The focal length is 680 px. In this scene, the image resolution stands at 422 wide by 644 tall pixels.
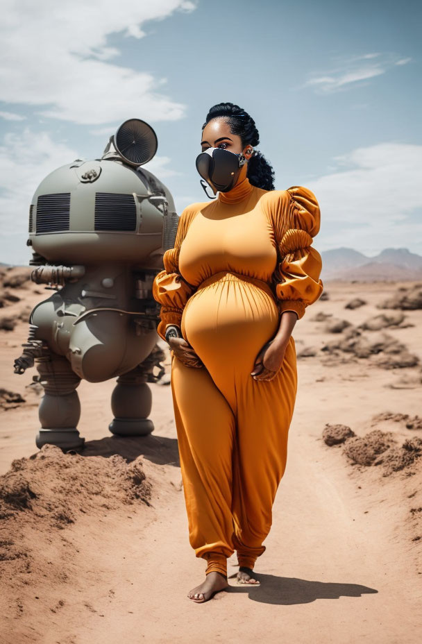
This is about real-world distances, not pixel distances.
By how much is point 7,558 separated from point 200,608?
1105 millimetres

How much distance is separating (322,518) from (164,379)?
6630 millimetres

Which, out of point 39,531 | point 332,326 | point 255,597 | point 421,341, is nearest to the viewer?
point 255,597

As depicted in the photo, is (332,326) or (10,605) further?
(332,326)

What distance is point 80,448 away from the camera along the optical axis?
253 inches

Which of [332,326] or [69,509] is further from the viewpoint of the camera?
[332,326]

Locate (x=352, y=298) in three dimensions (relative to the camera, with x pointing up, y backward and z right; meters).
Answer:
(0.80, -23.27, 4.85)

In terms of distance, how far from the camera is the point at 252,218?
352 cm

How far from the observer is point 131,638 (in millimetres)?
2973

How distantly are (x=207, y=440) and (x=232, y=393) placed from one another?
269mm

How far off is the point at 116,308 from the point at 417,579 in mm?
3552

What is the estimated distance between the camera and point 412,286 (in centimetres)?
2630

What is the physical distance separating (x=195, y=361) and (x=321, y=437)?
383cm

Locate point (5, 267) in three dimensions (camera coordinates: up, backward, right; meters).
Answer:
(2.36, -29.41, -8.90)

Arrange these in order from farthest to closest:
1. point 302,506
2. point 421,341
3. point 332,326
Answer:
point 332,326 → point 421,341 → point 302,506

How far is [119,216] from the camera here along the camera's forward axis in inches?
232

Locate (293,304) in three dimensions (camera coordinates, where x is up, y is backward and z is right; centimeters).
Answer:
(9, -346, 42)

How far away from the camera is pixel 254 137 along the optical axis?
3715 millimetres

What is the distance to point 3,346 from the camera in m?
13.9

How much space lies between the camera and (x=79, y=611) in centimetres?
327

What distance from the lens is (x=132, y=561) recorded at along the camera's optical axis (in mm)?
4078

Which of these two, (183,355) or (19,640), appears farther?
(183,355)

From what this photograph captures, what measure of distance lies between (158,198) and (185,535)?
2.93 m
